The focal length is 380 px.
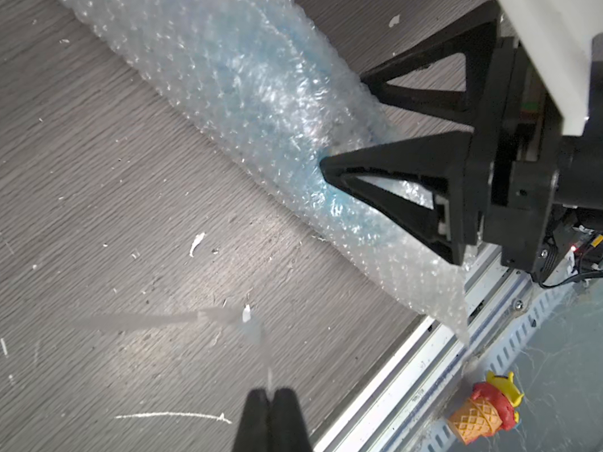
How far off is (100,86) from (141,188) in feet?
0.186

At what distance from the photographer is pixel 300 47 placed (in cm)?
18.5

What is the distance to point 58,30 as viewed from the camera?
0.178m

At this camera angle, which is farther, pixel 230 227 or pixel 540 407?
pixel 540 407

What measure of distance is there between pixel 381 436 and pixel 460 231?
24.6cm

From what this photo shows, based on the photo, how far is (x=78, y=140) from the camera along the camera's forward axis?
0.192 m

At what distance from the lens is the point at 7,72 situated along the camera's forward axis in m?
0.170

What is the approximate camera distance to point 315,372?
0.302 m

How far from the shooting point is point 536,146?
0.471 ft

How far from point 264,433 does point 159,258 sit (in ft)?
0.546

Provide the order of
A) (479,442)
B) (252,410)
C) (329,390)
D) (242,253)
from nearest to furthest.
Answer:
(252,410)
(242,253)
(329,390)
(479,442)

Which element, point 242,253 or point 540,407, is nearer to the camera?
point 242,253

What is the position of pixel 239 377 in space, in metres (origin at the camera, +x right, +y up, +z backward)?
(-0.044, -0.098, -0.267)

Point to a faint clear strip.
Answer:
[175, 319]

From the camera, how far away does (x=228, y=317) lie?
0.256 meters

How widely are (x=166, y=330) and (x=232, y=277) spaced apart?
0.051 m

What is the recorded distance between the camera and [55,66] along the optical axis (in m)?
0.180

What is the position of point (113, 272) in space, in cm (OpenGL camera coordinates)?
(-11.0, -2.5, -21.2)
